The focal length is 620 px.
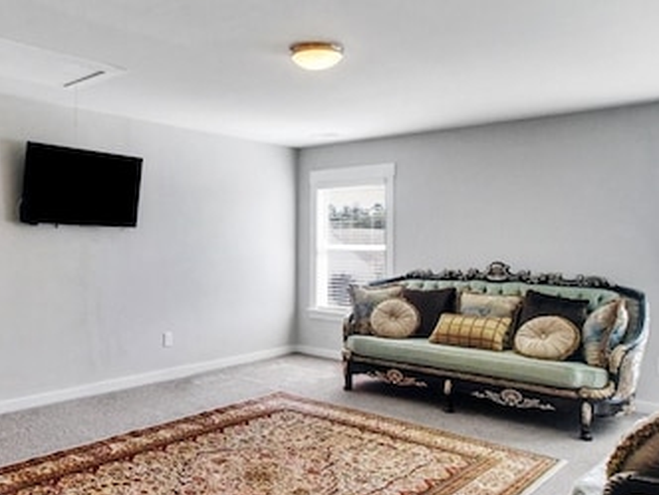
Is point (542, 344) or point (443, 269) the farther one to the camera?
point (443, 269)

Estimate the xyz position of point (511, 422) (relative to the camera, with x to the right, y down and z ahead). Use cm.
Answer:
(125, 123, 469)

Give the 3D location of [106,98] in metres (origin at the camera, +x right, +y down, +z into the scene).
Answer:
(-1.70, -1.13, 4.51)

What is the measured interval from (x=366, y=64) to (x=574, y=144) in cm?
238

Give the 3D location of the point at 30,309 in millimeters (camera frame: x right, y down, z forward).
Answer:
(-2293, 475, 4519)

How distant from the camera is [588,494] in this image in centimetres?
223

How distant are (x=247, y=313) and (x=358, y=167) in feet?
6.27

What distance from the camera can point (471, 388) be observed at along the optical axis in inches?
188

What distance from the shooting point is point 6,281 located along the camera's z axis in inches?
172

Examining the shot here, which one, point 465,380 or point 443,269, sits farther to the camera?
point 443,269

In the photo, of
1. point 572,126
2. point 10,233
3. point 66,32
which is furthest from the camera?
point 572,126

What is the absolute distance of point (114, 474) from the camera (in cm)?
328

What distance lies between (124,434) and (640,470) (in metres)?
3.03

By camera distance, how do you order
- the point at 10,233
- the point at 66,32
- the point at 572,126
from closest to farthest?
the point at 66,32, the point at 10,233, the point at 572,126

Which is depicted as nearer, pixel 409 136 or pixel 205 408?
pixel 205 408

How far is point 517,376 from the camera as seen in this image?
462cm

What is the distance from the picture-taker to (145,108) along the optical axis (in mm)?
4876

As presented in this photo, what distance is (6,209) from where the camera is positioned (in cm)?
435

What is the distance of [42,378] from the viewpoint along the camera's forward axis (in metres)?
4.60

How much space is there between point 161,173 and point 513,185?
3.10 metres

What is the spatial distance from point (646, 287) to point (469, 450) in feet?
6.84

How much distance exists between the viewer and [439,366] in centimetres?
493

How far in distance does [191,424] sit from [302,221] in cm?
331
